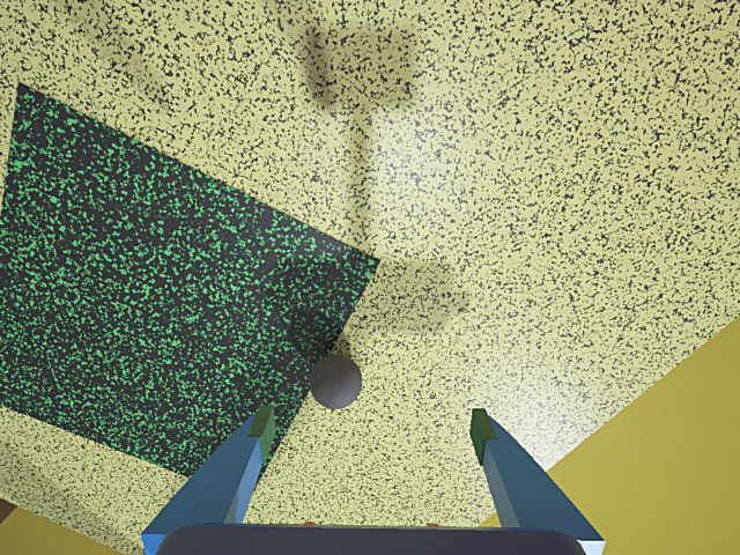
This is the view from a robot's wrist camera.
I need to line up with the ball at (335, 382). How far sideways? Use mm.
Estimate: 26mm to the left.
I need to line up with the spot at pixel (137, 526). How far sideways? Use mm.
Estimate: 240mm to the left.
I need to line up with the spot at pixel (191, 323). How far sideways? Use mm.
Estimate: 141mm to the left.
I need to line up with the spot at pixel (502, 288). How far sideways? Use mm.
Estimate: 94mm to the right.
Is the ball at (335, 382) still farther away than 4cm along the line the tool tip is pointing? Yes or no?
Yes.
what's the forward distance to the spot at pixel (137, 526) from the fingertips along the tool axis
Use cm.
Roughly 13.2cm ahead of the tips.
